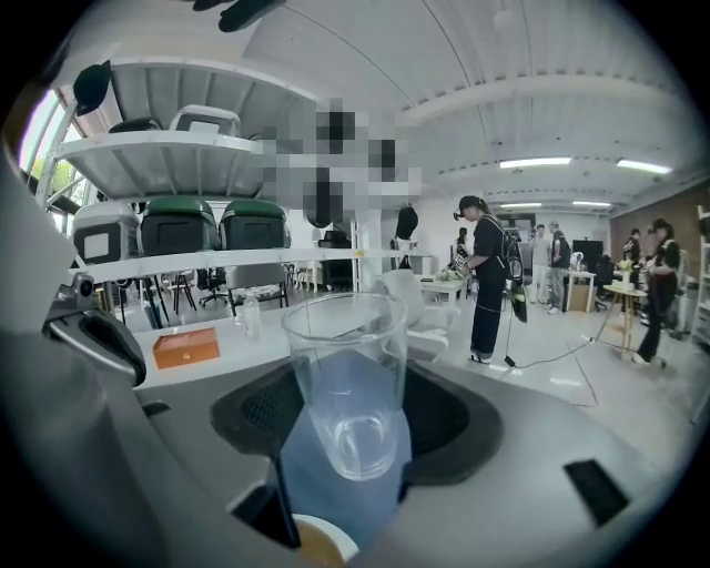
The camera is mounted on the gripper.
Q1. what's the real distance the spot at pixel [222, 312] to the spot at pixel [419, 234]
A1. About 521.1 centimeters

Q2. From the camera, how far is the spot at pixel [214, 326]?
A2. About 75.5 centimeters

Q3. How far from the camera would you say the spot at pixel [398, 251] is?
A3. About 121.7 centimeters

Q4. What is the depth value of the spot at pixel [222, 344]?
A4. About 58.3 centimeters

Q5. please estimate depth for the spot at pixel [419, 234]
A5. About 481.2 centimeters

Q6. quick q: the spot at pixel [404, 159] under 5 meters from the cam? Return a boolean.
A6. True

